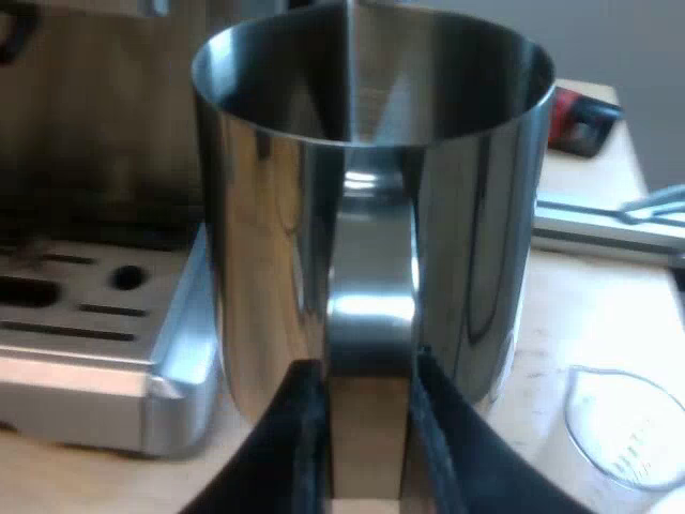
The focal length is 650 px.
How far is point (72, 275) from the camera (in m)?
0.345
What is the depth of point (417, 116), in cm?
18.8
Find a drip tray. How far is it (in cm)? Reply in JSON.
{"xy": [110, 348], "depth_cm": 31.3}
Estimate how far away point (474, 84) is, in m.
0.178
